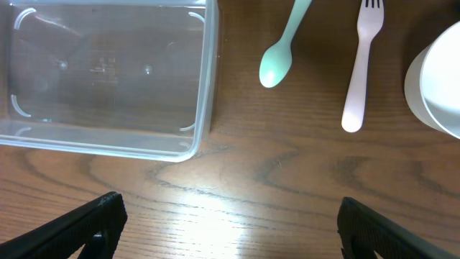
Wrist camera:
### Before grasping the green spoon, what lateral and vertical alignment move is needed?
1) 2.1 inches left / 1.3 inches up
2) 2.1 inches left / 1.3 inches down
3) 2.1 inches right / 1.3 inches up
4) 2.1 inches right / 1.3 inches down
3) 2.1 inches right / 1.3 inches up

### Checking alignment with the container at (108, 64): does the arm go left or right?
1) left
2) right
1) left

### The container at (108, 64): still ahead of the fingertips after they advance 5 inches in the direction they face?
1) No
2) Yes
2) Yes

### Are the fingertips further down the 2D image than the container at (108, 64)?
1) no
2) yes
2) yes

